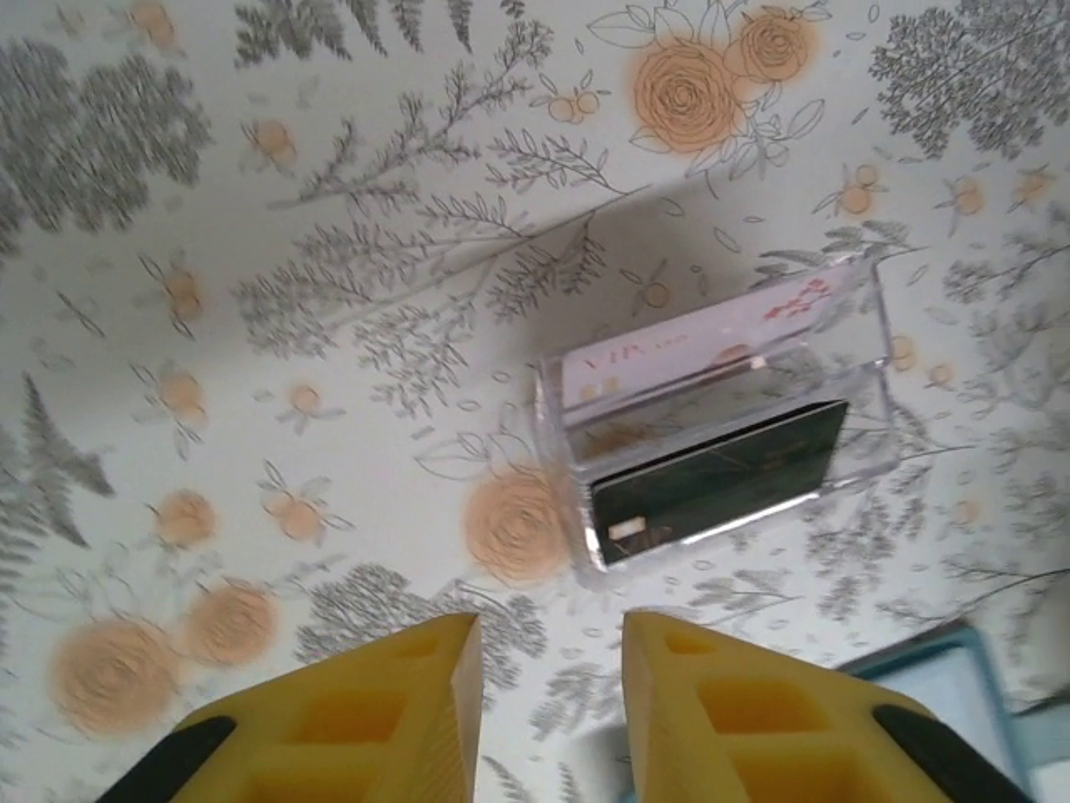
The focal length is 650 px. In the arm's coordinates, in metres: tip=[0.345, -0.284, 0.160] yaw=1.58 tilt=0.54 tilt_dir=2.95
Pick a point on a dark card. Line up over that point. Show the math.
Dark card: at (666, 501)
Where the gripper would land: (502, 528)
Error right in the picture ~ 0.050 m
Error up in the picture ~ 0.011 m
Picture right, in the arm's axes = (cos(yaw), sin(yaw)) = (cos(1.58), sin(1.58)) = (-0.009, 1.000)
Picture up, in the arm's axes = (-sin(yaw), cos(yaw)) = (-1.000, -0.009)
Move = error right * picture right + error up * picture up = 0.050 * (-0.009, 1.000) + 0.011 * (-1.000, -0.009) = (-0.011, 0.050) m
Goal = tip + move = (0.345, -0.284) + (-0.011, 0.050) = (0.334, -0.234) m
Length of the move = sqrt((-0.011)**2 + 0.050**2) = 0.051 m
Lined up already (within 0.02 m)? 0.051 >= 0.02, so no
